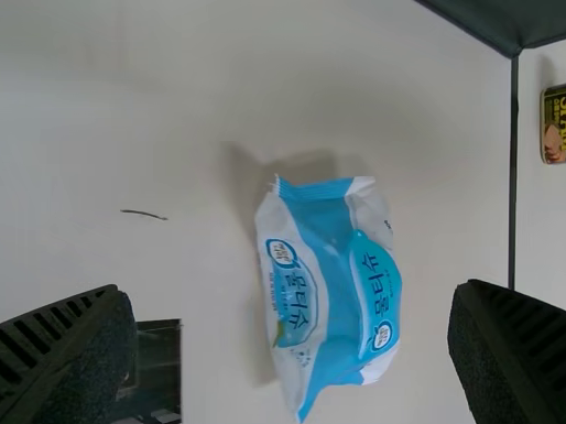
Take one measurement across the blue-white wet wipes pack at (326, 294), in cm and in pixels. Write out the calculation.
True span: about 8.1 cm
Opposite edges: (267, 302), (401, 286)
Span in the image = sqrt((401 - 267)^2 + (302 - 286)^2) = 135 px
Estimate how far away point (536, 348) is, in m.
0.087
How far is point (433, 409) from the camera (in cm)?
39.3
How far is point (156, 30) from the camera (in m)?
0.217
